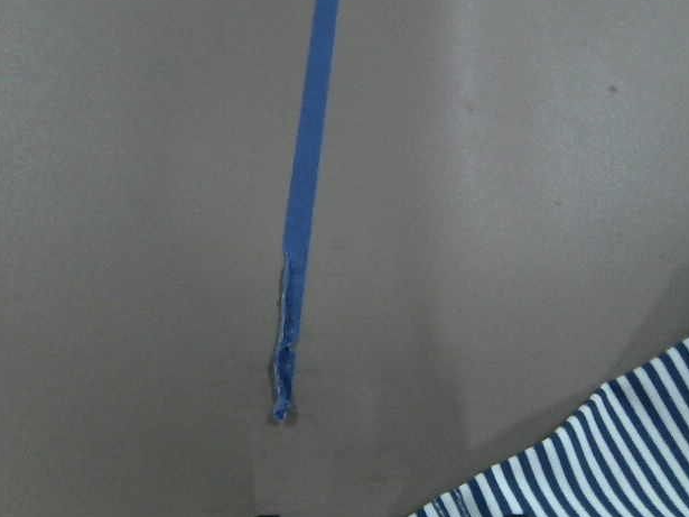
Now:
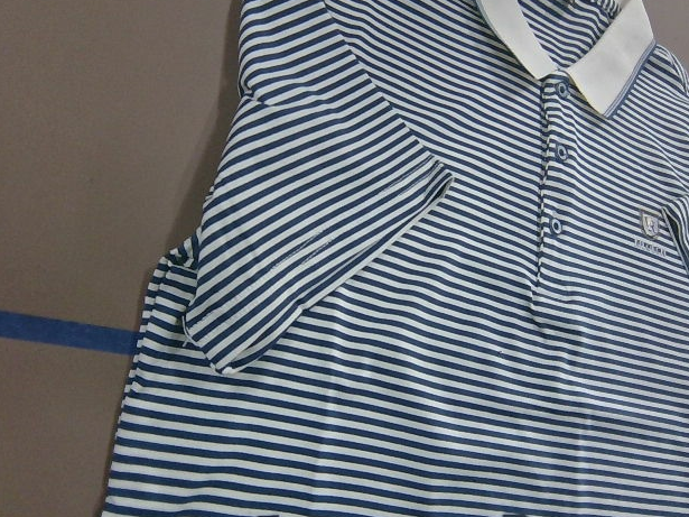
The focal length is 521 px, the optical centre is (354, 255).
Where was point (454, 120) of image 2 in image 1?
out of view
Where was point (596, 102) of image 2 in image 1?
out of view
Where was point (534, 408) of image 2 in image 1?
out of view
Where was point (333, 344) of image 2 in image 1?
out of view
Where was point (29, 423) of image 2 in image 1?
out of view
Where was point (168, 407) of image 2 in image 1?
out of view
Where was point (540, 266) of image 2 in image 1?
out of view
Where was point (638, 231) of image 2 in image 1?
out of view
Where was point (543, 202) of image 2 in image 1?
out of view
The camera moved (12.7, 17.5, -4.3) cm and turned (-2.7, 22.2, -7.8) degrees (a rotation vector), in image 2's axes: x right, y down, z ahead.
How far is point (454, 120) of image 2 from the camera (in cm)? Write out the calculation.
In image 1: out of view, so can't triangulate
Estimated depth ≈ 31.4 cm
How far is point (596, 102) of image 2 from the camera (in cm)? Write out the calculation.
In image 1: out of view, so can't triangulate
Estimated depth ≈ 36.6 cm
